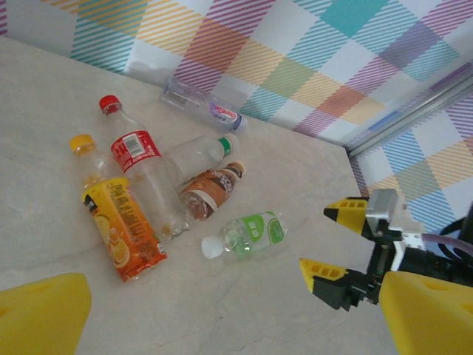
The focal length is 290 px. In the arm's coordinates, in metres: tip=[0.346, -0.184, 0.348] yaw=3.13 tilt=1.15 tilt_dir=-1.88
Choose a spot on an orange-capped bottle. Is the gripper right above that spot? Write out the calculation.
Orange-capped bottle: at (134, 247)
Going straight down, the gripper lands at: (70, 353)
Error right in the picture ≈ 0.031 m
Error up in the picture ≈ 0.107 m
Picture right, in the arm's axes = (cos(yaw), sin(yaw)) = (cos(3.13), sin(3.13)) = (-1.000, 0.012)
Picture up, in the arm's axes = (-sin(yaw), cos(yaw)) = (-0.012, -1.000)
Move = error right × picture right + error up × picture up = 0.031 × (-1.000, 0.012) + 0.107 × (-0.012, -1.000) = (-0.032, -0.107) m
Goal = tip + move = (0.346, -0.184) + (-0.032, -0.107) = (0.314, -0.291) m
Distance to move = √((-0.032)² + (-0.107)²) = 0.112 m
Lined up (within 0.02 m)? 0.112 ≥ 0.02, so no
